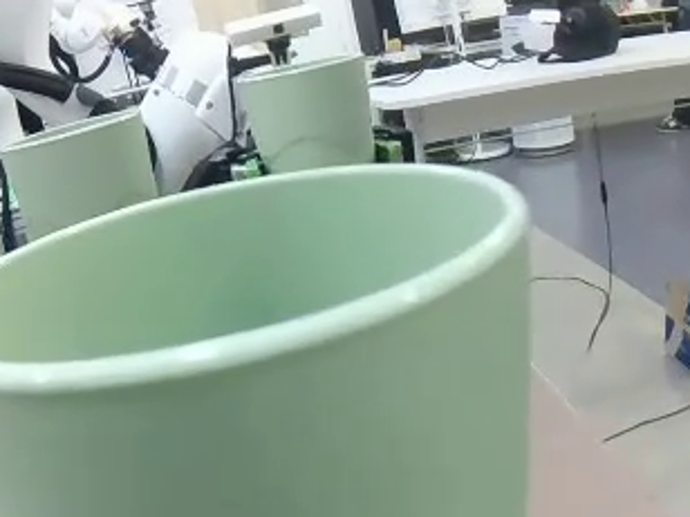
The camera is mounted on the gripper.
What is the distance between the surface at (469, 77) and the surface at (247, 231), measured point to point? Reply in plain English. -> The surface at (469, 77) and the surface at (247, 231) are 1.76 meters apart.
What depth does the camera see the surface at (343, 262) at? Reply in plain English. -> The z-distance from the camera to the surface at (343, 262) is 0.12 meters.
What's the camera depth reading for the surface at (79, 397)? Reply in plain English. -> The distance from the camera to the surface at (79, 397) is 0.06 meters.
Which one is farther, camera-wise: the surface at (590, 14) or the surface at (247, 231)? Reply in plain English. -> Out of the surface at (590, 14) and the surface at (247, 231), the one further from the camera is the surface at (590, 14).
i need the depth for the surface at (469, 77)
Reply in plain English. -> The camera sees the surface at (469, 77) at a depth of 1.81 meters.
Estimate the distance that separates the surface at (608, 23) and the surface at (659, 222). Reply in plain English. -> The real-world distance between the surface at (608, 23) and the surface at (659, 222) is approximately 1.82 meters.
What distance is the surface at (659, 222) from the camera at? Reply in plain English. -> From where the picture was taken, the surface at (659, 222) is about 3.41 meters away.
